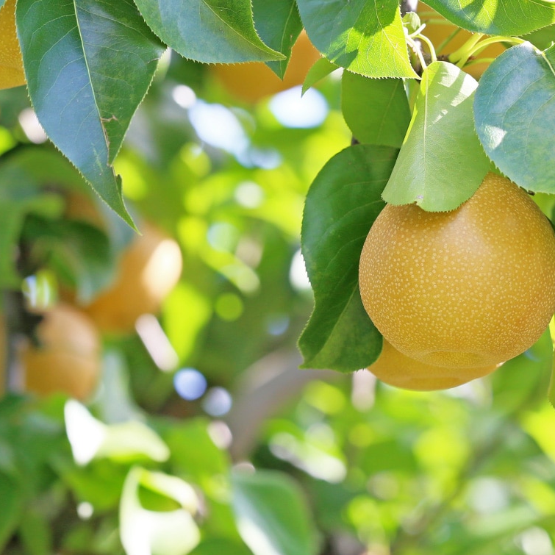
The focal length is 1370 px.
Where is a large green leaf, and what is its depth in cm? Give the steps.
Pixel: (340, 256)
Edges: (332, 367), (351, 147)
Span in the image = √((351 − 332)² + (367 − 147)²) = 221 px
Actual span ≈ 11.0 cm
Depth = focal length × actual span ÷ span in the image = 1370 × 11.0 ÷ 221 = 68.2 cm
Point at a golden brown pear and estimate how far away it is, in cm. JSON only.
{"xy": [463, 276], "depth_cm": 60.8}
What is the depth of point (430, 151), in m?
0.601
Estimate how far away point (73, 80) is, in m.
0.622
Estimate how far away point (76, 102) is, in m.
0.619
